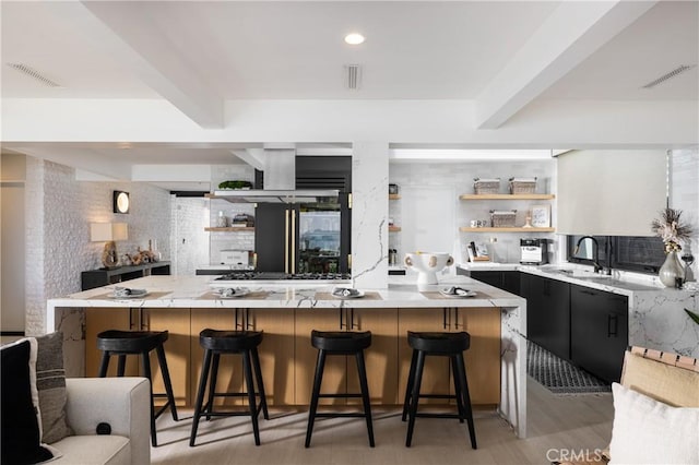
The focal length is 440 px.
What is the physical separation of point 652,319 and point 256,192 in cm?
360

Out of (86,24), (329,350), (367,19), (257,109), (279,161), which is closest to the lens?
(86,24)

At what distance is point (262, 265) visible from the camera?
239 inches

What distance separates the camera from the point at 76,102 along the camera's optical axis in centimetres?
365

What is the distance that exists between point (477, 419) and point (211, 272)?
4.22 meters

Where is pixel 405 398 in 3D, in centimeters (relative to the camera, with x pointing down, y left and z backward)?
(120, -41, -319)

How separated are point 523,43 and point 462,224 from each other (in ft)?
12.7

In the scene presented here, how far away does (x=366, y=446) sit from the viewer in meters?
2.81

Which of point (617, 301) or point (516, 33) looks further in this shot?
point (617, 301)

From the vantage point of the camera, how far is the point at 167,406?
3.17 meters

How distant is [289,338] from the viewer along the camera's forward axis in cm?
331

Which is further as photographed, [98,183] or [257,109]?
[98,183]

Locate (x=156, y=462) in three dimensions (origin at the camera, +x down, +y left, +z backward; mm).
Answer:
(1362, 1142, -2613)

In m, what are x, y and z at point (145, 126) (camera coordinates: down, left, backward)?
(-0.89, 1.69, -3.67)

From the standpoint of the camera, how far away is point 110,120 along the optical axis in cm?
366

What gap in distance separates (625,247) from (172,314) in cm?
446

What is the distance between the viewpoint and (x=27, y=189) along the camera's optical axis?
18.6 feet

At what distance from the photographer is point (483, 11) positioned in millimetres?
2170

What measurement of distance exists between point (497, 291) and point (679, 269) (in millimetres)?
1605

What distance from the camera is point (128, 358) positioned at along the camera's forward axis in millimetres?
3354

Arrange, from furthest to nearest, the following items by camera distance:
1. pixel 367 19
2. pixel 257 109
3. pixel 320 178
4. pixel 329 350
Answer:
1. pixel 320 178
2. pixel 257 109
3. pixel 329 350
4. pixel 367 19

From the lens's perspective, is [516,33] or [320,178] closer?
[516,33]

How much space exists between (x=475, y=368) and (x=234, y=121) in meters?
2.76
